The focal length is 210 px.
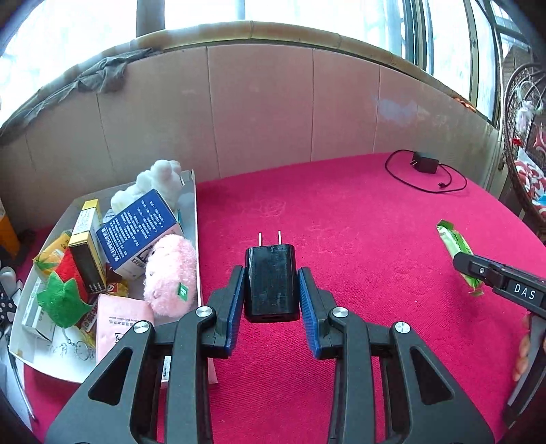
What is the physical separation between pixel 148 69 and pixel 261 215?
0.304m

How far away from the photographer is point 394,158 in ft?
1.559

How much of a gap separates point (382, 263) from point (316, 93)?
1.111 feet

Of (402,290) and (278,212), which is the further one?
(278,212)

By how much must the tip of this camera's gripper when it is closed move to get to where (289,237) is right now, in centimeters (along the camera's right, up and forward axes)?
(2.3, 1.8, 12.3)

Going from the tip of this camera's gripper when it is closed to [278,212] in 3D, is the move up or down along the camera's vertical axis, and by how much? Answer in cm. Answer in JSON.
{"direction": "up", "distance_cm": 5.0}

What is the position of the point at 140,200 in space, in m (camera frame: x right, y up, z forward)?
(-0.129, 0.023, 0.179)

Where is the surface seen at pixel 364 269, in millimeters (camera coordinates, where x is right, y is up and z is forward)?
(103, -50, 210)

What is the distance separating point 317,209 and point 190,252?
19.2 cm

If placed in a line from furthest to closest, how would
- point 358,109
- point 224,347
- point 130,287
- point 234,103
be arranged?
point 358,109, point 234,103, point 130,287, point 224,347

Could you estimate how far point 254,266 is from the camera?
11.9 cm

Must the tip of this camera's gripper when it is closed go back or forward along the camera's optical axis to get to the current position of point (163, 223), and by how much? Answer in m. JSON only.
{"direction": "forward", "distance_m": 0.046}

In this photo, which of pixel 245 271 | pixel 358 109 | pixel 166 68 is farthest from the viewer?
pixel 358 109

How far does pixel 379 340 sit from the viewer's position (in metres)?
0.065

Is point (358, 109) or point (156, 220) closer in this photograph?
point (156, 220)

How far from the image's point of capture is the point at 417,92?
427 millimetres

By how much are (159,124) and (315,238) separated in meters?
0.305

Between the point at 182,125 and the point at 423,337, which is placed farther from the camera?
the point at 182,125

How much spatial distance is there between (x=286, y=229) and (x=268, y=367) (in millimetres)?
169

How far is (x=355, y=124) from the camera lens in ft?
1.398

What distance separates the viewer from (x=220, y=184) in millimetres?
364

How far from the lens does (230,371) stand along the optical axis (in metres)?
0.132

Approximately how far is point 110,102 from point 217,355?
0.383 metres

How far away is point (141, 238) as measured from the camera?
0.165 m

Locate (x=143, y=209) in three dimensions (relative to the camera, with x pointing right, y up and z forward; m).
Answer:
(-0.123, 0.014, 0.176)

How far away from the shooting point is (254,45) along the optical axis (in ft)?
0.869

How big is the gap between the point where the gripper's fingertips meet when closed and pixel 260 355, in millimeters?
72
